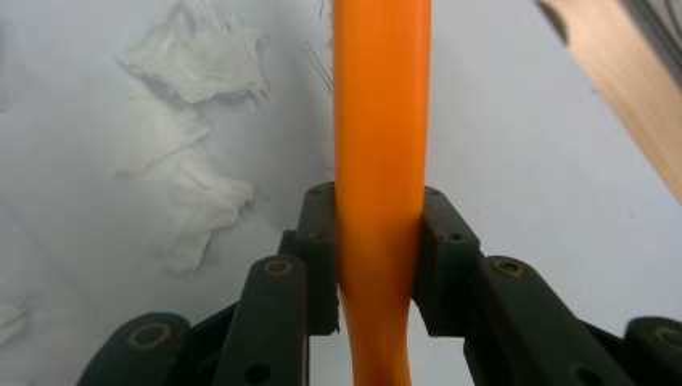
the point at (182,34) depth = 164 millimeters.
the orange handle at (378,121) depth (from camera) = 80 millimeters.
